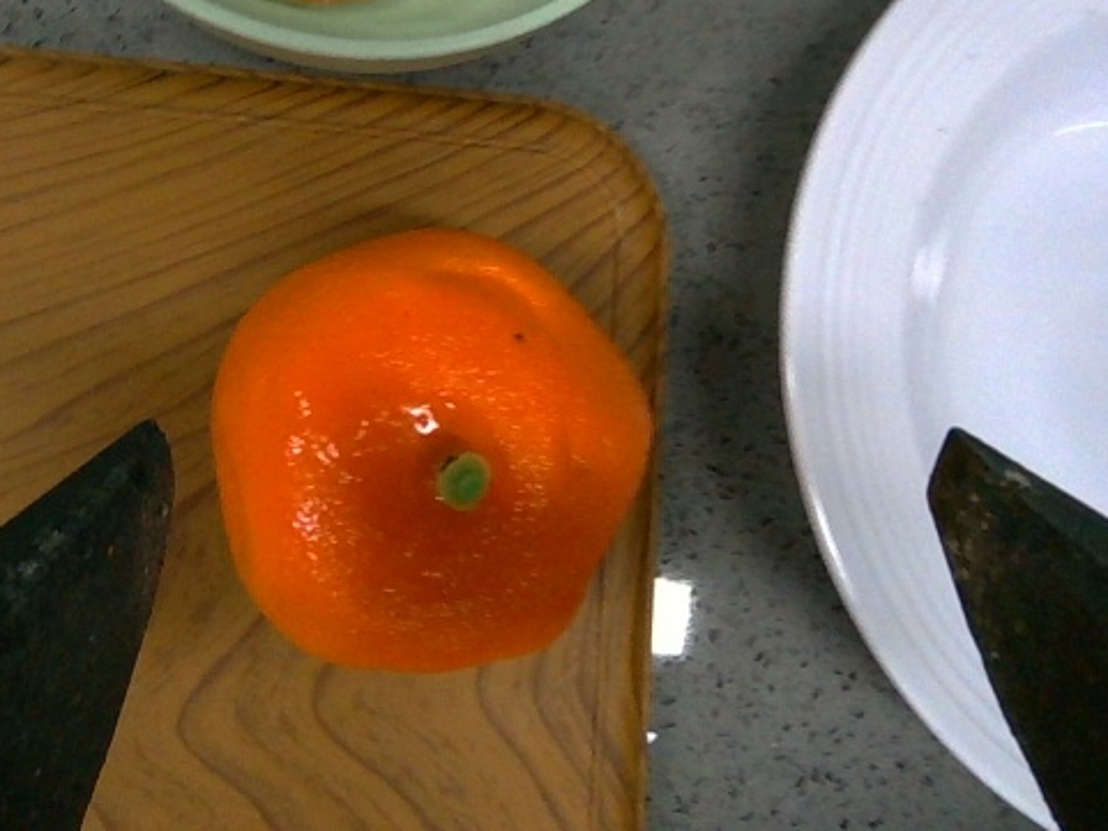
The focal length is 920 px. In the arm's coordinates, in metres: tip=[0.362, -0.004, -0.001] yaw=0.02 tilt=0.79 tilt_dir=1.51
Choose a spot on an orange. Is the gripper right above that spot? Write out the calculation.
Orange: pixel (434, 443)
Going straight down, the gripper lands at: (506, 478)
Offset right in the picture ~ -0.011 m
Offset up in the picture ~ 0.005 m
Picture right, in the arm's axes = (cos(yaw), sin(yaw)) = (cos(0.02), sin(0.02)) = (1.000, 0.020)
Picture up, in the arm's axes = (-sin(yaw), cos(yaw)) = (-0.020, 1.000)
Move = offset right * picture right + offset up * picture up = -0.011 * (1.000, 0.020) + 0.005 * (-0.020, 1.000) = (-0.011, 0.005) m
Target = tip + move = (0.362, -0.004) + (-0.011, 0.005) = (0.351, 0.001) m
Length of the move = sqrt((-0.011)**2 + 0.005**2) = 0.012 m
Lined up (within 0.02 m)? 0.012 < 0.02, so yes
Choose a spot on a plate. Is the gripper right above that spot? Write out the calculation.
Plate: pixel (1012, 233)
Going straight down, the gripper lands at: (506, 478)
Offset right in the picture ~ 0.133 m
Offset up in the picture ~ 0.065 m
Picture right, in the arm's axes = (cos(yaw), sin(yaw)) = (cos(0.02), sin(0.02)) = (1.000, 0.020)
Picture up, in the arm's axes = (-sin(yaw), cos(yaw)) = (-0.020, 1.000)
Move = offset right * picture right + offset up * picture up = 0.133 * (1.000, 0.020) + 0.065 * (-0.020, 1.000) = (0.132, 0.068) m
Target = tip + move = (0.362, -0.004) + (0.132, 0.068) = (0.494, 0.064) m
Length of the move = sqrt(0.132**2 + 0.068**2) = 0.148 m
Lined up (within 0.02 m)? 0.148 >= 0.02, so no
